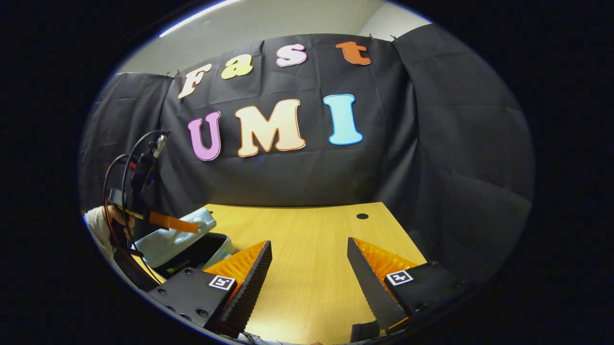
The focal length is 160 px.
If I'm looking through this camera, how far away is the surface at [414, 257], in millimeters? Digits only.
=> 324
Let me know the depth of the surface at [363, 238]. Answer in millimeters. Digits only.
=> 486
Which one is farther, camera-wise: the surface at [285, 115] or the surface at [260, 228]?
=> surface at [285, 115]
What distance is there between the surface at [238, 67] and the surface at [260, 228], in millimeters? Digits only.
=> 1060
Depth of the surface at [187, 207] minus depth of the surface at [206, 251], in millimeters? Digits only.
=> 459
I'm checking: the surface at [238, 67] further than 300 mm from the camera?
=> Yes.
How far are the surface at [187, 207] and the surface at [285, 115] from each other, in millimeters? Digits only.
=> 994
